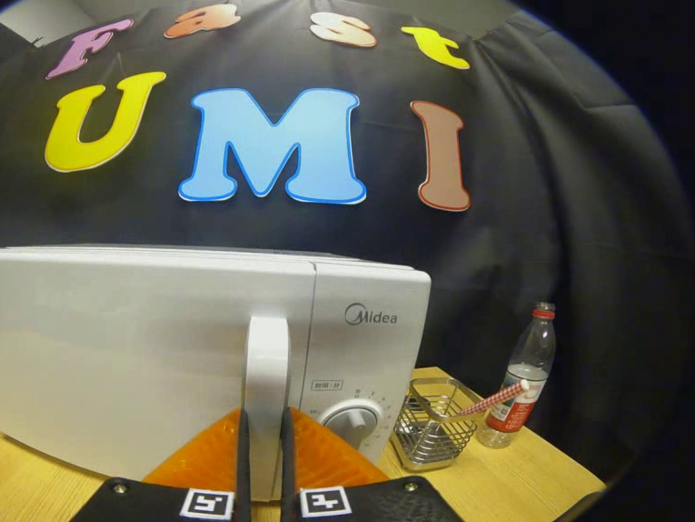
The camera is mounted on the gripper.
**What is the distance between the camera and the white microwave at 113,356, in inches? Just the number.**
4

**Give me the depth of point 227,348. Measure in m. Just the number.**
0.13

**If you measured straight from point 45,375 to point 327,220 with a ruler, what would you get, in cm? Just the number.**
49

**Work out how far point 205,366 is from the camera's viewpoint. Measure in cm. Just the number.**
13

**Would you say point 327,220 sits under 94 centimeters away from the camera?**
yes

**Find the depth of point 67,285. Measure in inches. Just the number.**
4

